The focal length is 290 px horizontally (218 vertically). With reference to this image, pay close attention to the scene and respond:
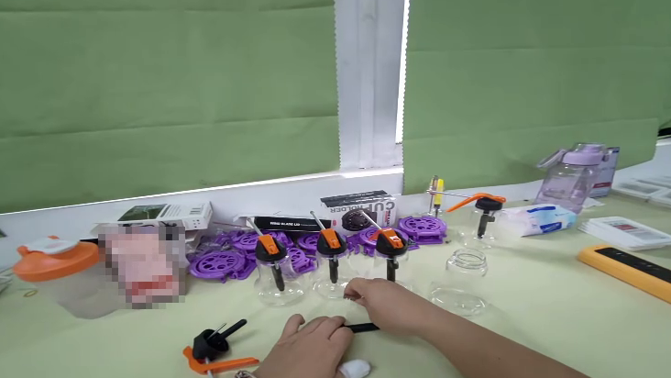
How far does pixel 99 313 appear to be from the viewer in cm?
40.0

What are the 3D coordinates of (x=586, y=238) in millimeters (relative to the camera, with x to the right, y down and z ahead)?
(485, 128, 568)

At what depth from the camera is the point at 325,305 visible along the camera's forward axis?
15.98 inches

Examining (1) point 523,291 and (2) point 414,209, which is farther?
(2) point 414,209

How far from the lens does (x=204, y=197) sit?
579 mm

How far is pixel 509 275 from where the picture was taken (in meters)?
0.454

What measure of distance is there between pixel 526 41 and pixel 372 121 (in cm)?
33.5

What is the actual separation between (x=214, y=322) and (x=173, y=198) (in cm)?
31.1

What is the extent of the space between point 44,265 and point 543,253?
77.2 centimetres

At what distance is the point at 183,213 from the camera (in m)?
0.518

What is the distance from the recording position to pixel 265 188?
623 mm

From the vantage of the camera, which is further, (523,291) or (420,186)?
(420,186)

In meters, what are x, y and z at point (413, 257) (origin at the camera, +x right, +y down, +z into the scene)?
(0.151, 0.178, 0.555)

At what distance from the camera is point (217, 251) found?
1.794ft

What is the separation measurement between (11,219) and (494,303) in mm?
871

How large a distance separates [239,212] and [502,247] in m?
0.538

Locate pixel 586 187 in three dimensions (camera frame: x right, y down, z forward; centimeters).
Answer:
(55.2, -0.1, 67.5)

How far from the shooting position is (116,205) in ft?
1.811

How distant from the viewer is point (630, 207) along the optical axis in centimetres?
72.5

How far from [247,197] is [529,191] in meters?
0.747
